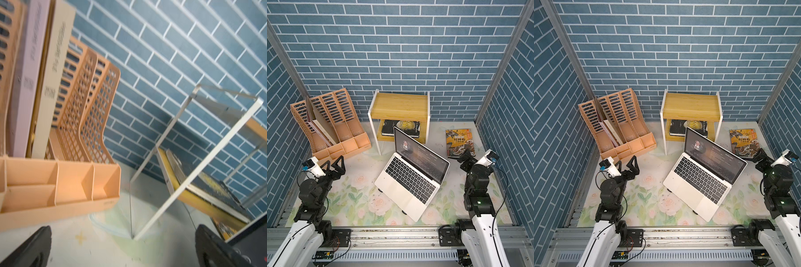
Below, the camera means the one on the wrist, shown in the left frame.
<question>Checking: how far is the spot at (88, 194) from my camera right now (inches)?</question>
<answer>12.6 inches</answer>
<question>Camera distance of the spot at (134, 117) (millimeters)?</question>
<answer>562 millimeters</answer>
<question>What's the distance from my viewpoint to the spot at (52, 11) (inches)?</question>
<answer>6.8 inches</answer>
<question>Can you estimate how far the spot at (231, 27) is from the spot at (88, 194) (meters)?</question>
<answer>0.600 meters</answer>
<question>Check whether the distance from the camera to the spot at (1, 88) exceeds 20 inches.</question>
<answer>nope</answer>
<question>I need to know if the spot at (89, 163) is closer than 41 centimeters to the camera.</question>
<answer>yep</answer>
